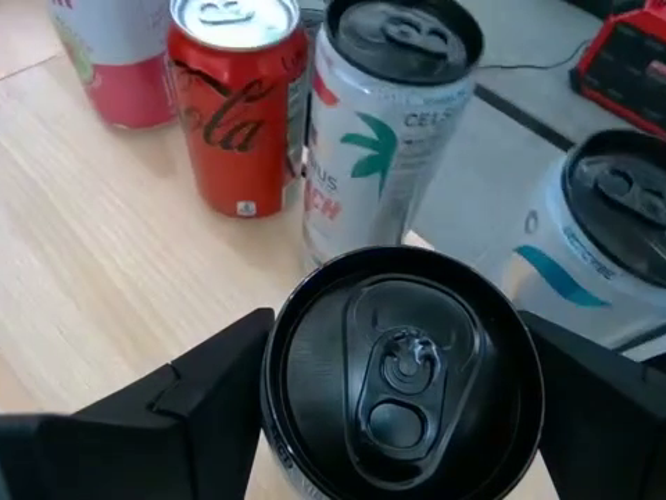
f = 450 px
Depth comparison of the black-topped can at x=401, y=361 and the palm-printed white can at x=380, y=139: the farther is the palm-printed white can.
Seen from the camera, the blue-marked white can at x=630, y=236 lies at a depth of 11.9 cm.
The distance between the lens and the wood board at x=27, y=209 is 27.8 cm.
The spot at pixel x=369, y=449 sits 7.8 cm from the camera.
Going straight from the black-topped can at x=401, y=361 to the blue-marked white can at x=630, y=236 covers 8.0 cm.
The depth at the spot at pixel x=436, y=306 is 9.2 cm.
